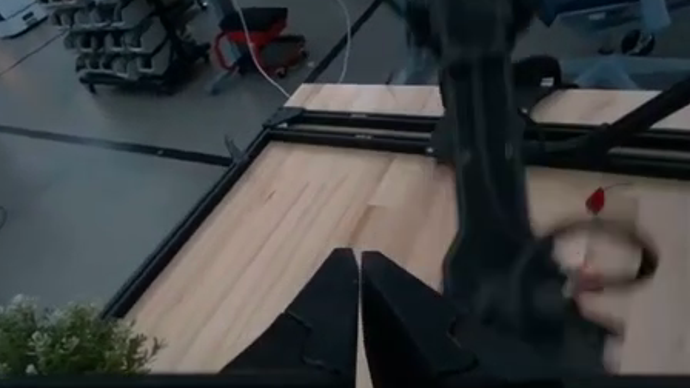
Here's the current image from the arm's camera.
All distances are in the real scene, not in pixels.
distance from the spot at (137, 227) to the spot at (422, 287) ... 2.37 m
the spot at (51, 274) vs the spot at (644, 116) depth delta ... 1.55 m
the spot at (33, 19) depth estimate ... 5.38 m
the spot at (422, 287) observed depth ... 0.09 m
